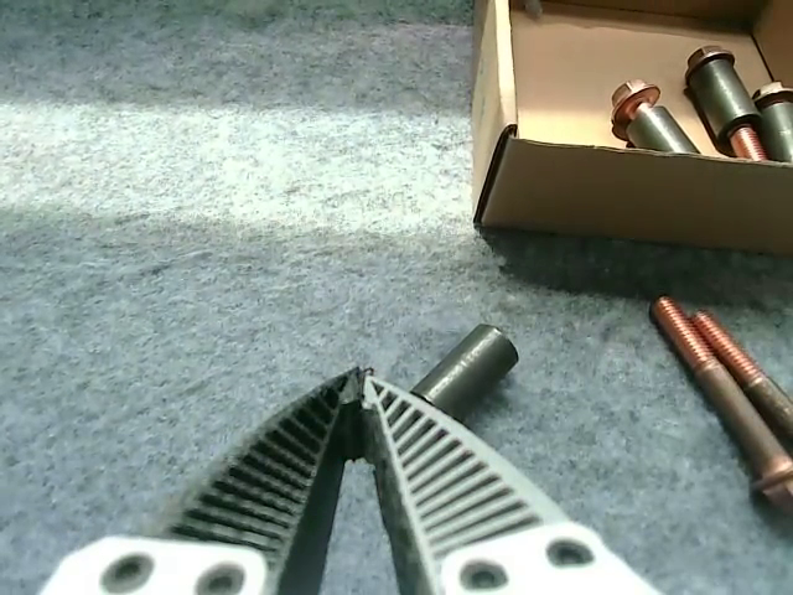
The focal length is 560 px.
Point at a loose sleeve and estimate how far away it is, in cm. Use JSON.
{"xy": [470, 368], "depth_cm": 17.4}
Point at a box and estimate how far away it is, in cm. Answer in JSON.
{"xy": [594, 193], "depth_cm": 19.7}
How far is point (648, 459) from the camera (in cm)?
17.9
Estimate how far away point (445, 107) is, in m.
0.253
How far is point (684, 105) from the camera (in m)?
0.259
